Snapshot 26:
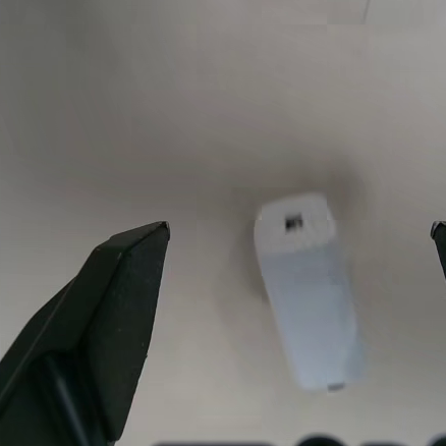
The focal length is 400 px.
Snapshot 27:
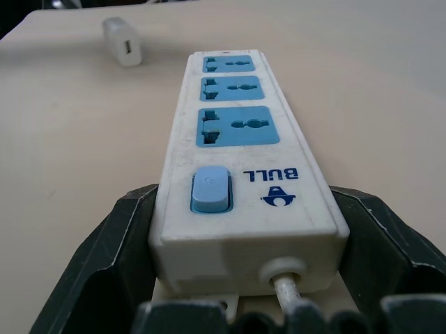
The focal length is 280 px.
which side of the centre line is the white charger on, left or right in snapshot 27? left
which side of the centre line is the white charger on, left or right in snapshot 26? right
